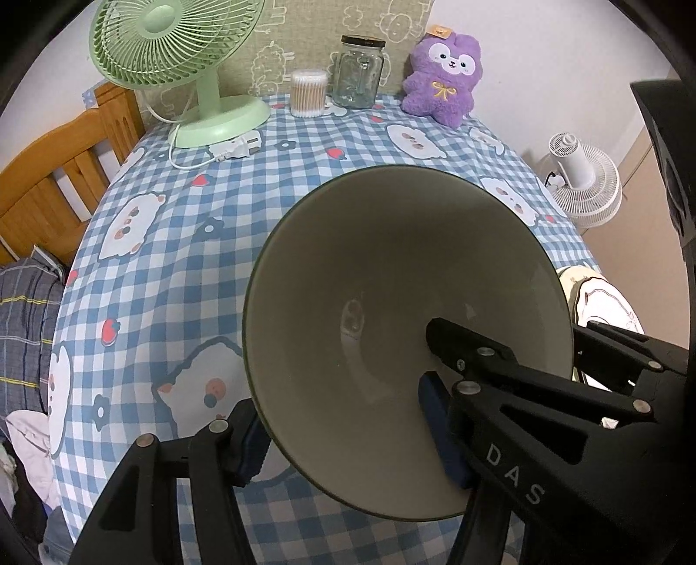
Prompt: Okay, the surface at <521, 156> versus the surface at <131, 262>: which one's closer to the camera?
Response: The surface at <131, 262> is closest.

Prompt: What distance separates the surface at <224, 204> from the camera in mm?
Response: Looks like 229 mm.

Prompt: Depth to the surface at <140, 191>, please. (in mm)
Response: About 230 mm from the camera.

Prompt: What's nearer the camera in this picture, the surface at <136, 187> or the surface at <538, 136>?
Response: The surface at <136, 187>, it seems.

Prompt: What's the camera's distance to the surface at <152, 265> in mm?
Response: Around 187 mm.

